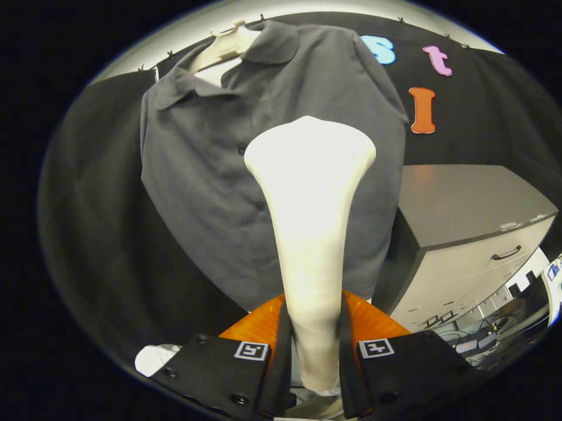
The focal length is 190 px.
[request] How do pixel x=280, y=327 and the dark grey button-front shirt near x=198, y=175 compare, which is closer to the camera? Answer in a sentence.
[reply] From the camera's viewpoint, the closer of pixel x=280, y=327 and the dark grey button-front shirt near x=198, y=175 is pixel x=280, y=327.
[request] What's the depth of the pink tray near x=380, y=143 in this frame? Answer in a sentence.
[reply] I don't see the pink tray anywhere in the frame.
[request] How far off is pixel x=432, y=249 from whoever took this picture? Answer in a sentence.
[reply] The range from the camera to pixel x=432, y=249 is 21.6 centimetres.
